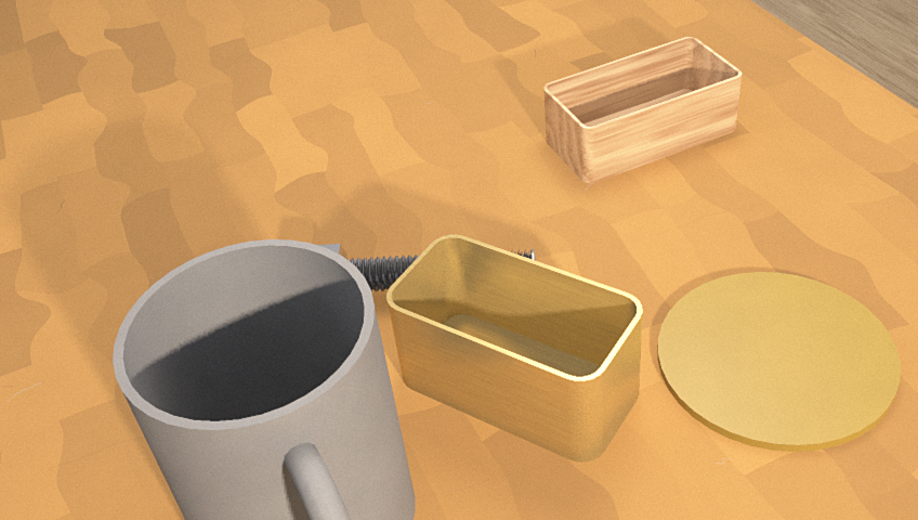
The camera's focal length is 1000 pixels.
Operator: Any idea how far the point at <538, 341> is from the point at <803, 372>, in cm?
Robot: 10.5
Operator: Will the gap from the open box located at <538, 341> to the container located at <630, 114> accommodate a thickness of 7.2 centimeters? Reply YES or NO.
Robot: YES
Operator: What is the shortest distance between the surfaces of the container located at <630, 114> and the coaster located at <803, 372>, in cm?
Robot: 8.9
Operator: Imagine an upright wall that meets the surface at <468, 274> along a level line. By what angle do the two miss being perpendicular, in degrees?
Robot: 90
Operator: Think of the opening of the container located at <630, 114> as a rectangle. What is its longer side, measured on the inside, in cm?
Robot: 8.7
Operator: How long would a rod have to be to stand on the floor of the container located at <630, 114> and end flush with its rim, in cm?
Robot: 3.1
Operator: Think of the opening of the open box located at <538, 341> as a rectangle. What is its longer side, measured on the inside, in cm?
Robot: 8.7
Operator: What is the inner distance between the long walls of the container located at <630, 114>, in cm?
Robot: 4.3
